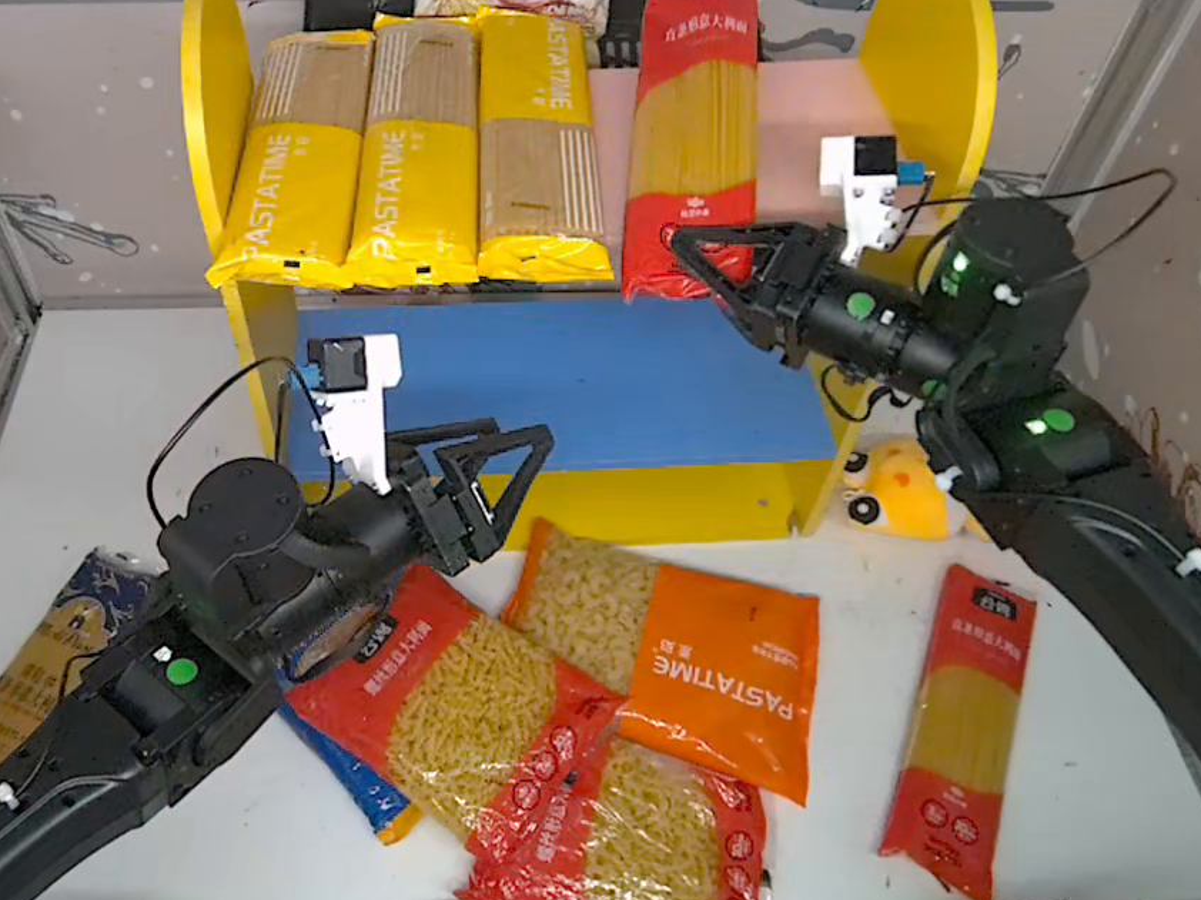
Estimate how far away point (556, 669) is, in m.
0.873
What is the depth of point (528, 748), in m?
0.820
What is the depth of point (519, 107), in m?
0.774
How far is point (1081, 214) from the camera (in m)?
1.147
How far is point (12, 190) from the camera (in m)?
1.159
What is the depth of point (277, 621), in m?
0.559
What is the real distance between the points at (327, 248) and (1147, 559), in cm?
48.4
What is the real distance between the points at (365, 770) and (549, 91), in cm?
55.4
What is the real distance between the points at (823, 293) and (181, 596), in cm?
40.6
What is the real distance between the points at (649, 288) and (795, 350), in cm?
9.8
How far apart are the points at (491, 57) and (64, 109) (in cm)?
51.3
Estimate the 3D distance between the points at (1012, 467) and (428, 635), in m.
0.490
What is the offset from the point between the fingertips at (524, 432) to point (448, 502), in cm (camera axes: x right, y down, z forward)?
-4.6, 3.5, -7.4
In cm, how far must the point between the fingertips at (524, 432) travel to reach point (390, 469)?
10.1
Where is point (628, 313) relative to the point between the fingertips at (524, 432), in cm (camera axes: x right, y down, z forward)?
6.7, -7.6, 1.3
